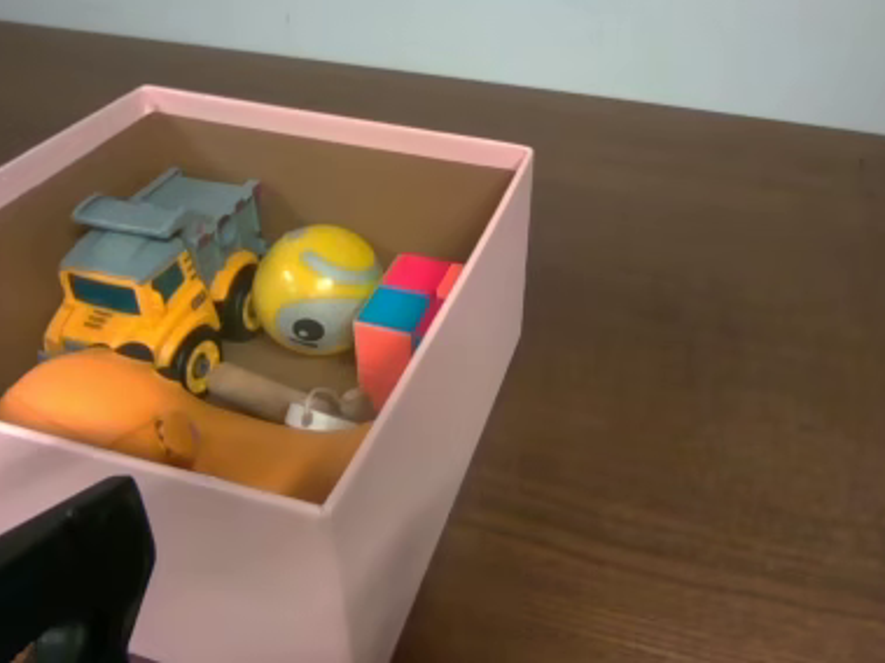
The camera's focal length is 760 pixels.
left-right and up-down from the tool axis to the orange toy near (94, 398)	Left: 13 centimeters / down: 7 centimeters.
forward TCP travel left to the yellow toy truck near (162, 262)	19 centimeters.
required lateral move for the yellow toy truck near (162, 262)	Left.
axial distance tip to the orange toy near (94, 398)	12 centimeters.
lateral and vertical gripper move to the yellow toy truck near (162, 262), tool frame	Left: 14 centimeters / down: 6 centimeters.
